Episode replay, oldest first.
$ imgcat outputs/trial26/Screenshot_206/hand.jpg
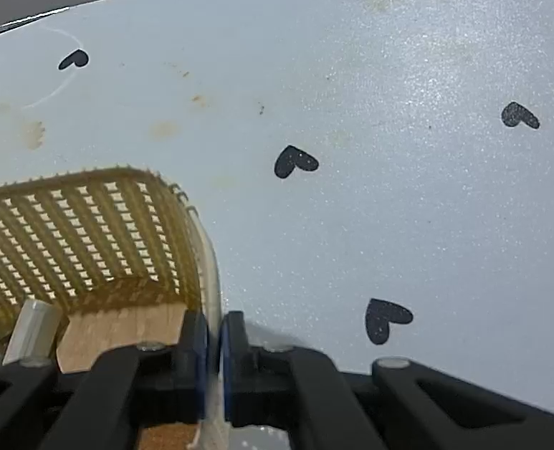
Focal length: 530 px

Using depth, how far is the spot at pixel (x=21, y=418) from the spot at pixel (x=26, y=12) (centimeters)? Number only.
121.3
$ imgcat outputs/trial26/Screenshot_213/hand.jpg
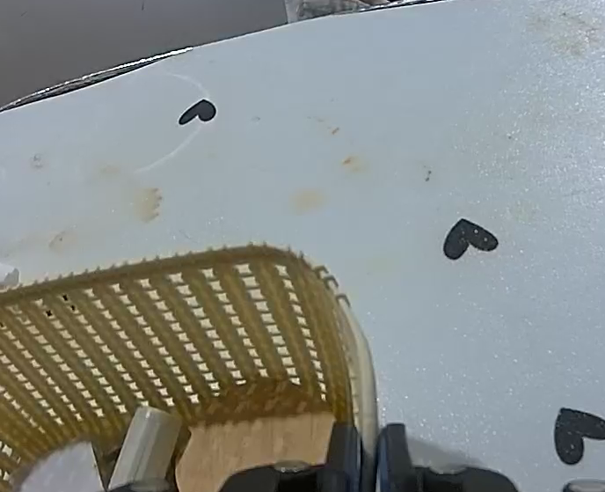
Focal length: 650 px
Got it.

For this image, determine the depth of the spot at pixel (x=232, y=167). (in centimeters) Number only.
40.5
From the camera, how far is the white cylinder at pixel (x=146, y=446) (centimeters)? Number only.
24.2
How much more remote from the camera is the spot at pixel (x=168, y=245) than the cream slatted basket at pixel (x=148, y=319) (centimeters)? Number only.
13.7
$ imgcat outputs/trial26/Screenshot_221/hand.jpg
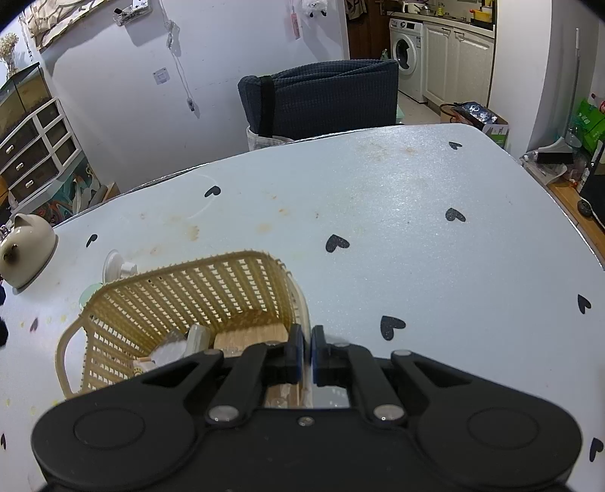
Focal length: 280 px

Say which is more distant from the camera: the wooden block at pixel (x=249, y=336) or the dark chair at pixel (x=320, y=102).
dark chair
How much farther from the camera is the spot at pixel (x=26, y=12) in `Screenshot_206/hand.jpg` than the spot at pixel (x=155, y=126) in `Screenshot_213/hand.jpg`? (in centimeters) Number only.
57.8
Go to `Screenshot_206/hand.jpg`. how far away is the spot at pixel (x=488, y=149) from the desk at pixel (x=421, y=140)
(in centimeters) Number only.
4.5
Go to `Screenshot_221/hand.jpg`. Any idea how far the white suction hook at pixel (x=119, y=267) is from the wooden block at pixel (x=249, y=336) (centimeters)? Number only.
21.5
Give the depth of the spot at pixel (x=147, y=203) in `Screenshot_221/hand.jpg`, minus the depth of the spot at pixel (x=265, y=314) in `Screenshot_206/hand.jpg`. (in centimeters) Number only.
16.6
